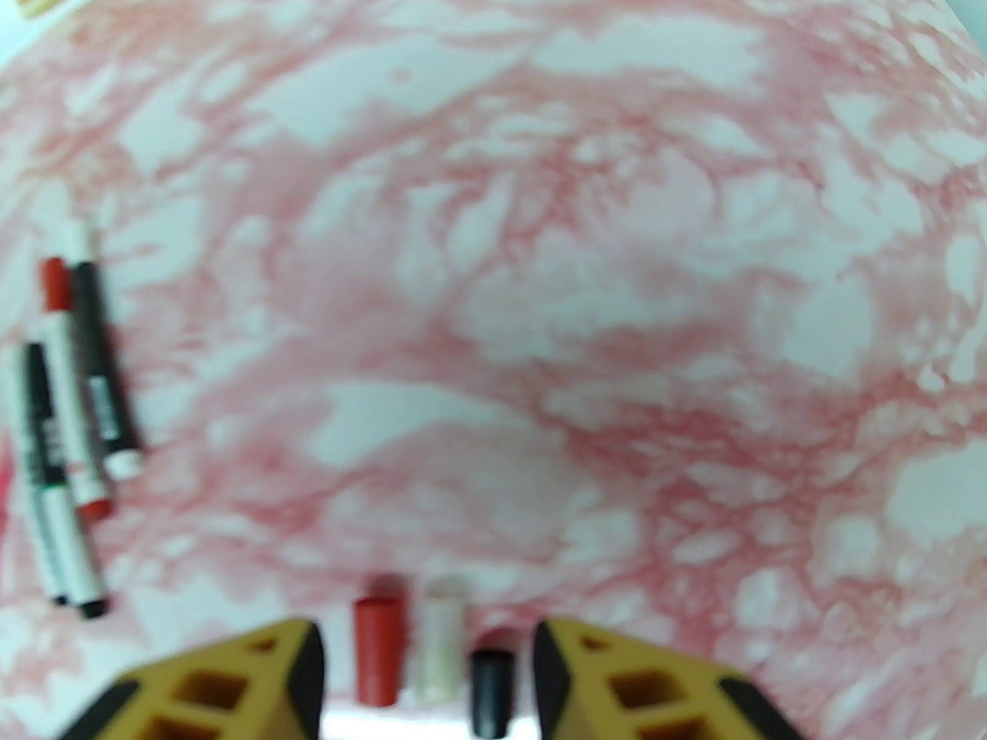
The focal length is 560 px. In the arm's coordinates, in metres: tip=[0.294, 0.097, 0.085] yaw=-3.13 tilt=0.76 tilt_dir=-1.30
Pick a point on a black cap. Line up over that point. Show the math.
Black cap: at (490, 665)
Going straight down, the gripper lands at: (502, 589)
Error right in the image ≈ -0.002 m
Error up in the image ≈ -0.023 m
Image right, in the arm's axes = (cos(yaw), sin(yaw)) = (cos(-3.13), sin(-3.13)) = (-1.000, -0.012)
Image up, in the arm's axes = (-sin(yaw), cos(yaw)) = (0.012, -1.000)
Move = error right × image right + error up × image up = -0.002 × (-1.000, -0.012) + (-0.023) × (0.012, -1.000) = (0.002, 0.023) m
Target = tip + move = (0.294, 0.097) + (0.002, 0.023) = (0.296, 0.120) m
Distance to move = √(0.002² + 0.023²) = 0.023 m
Lined up already (within 0.02 m)? 0.023 ≥ 0.02, so no
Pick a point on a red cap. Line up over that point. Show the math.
Red cap: at (380, 615)
Going straight down, the gripper lands at: (502, 589)
Error right in the image ≈ -0.037 m
Error up in the image ≈ -0.007 m
Image right, in the arm's axes = (cos(yaw), sin(yaw)) = (cos(-3.13), sin(-3.13)) = (-1.000, -0.012)
Image up, in the arm's axes = (-sin(yaw), cos(yaw)) = (0.012, -1.000)
Move = error right × image right + error up × image up = -0.037 × (-1.000, -0.012) + (-0.007) × (0.012, -1.000) = (0.037, 0.007) m
Target = tip + move = (0.294, 0.097) + (0.037, 0.007) = (0.331, 0.104) m
Distance to move = √(0.037² + 0.007²) = 0.038 m
Lined up already (within 0.02 m)? 0.038 ≥ 0.02, so no
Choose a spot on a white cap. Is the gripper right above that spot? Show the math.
White cap: at (442, 615)
Going straight down, the gripper lands at: (502, 589)
Error right in the image ≈ -0.018 m
Error up in the image ≈ -0.007 m
Image right, in the arm's axes = (cos(yaw), sin(yaw)) = (cos(-3.13), sin(-3.13)) = (-1.000, -0.012)
Image up, in the arm's axes = (-sin(yaw), cos(yaw)) = (0.012, -1.000)
Move = error right × image right + error up × image up = -0.018 × (-1.000, -0.012) + (-0.007) × (0.012, -1.000) = (0.018, 0.007) m
Target = tip + move = (0.294, 0.097) + (0.018, 0.007) = (0.312, 0.104) m
Distance to move = √(0.018² + 0.007²) = 0.019 m
Lined up (within 0.02 m)? 0.019 < 0.02, so yes
